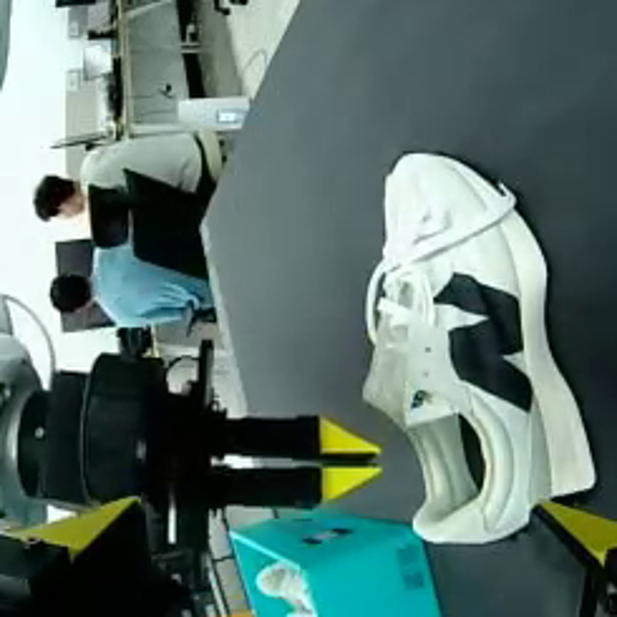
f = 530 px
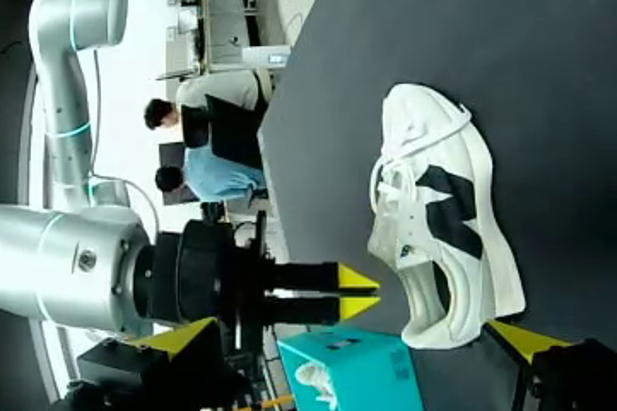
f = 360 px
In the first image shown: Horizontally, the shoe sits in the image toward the right.
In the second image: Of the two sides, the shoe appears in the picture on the right.
